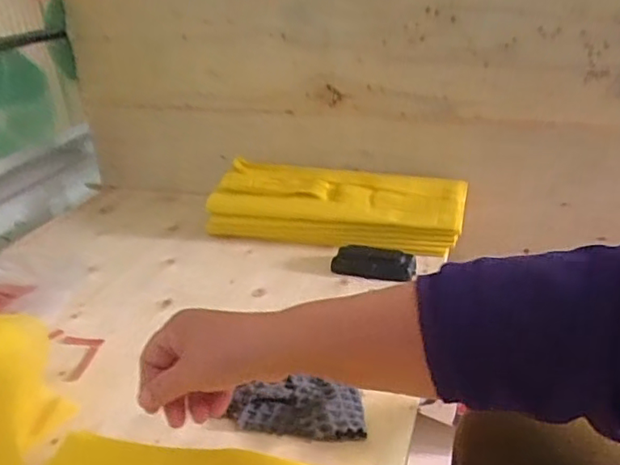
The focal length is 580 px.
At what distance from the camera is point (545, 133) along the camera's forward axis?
86.9 centimetres

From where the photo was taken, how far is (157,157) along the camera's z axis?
1065 millimetres

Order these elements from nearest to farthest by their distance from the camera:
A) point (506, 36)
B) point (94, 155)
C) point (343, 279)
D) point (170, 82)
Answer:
point (343, 279), point (506, 36), point (170, 82), point (94, 155)

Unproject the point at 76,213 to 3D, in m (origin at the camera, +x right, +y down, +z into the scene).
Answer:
(-0.389, -0.029, 1.030)

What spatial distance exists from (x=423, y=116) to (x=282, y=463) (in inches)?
24.66

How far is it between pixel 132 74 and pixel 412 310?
2.627 ft

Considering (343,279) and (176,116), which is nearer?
(343,279)

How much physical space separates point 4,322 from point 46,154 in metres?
0.609

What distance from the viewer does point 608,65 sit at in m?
0.818

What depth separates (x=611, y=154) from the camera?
33.45 inches

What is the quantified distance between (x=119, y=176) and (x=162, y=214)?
171mm

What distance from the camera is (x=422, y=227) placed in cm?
81.0

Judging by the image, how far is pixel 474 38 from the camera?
33.80 inches

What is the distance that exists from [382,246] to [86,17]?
0.620 m

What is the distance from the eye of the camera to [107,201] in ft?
3.490

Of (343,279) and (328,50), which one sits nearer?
(343,279)

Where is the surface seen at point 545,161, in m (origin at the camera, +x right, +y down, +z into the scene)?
(0.367, -0.111, 0.879)

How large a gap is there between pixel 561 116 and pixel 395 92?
10.08 inches

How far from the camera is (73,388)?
62.1cm

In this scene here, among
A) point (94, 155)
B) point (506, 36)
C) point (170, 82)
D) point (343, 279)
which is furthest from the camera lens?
point (94, 155)

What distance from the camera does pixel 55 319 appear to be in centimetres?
72.0

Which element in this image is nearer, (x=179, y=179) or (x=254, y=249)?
(x=254, y=249)

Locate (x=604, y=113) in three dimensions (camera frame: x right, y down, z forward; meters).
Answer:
(0.440, -0.178, 0.837)
